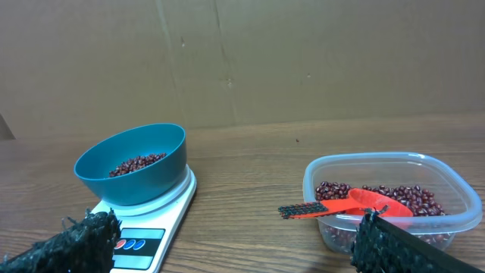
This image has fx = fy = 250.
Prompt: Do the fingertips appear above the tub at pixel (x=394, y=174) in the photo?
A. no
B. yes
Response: A

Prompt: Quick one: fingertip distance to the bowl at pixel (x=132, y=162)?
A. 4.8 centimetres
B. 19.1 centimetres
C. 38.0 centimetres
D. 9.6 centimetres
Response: C

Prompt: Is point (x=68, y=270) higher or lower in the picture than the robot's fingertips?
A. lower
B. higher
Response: A

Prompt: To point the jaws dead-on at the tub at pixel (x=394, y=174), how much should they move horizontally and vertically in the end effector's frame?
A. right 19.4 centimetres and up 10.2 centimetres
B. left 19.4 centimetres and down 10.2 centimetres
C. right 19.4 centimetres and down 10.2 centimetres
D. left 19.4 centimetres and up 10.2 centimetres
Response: C

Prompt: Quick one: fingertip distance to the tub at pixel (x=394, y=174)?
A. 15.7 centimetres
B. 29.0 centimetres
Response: B

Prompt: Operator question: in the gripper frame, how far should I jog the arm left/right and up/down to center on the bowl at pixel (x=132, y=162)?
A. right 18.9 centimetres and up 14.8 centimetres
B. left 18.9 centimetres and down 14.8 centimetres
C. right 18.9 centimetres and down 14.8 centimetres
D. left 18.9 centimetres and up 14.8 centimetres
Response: B

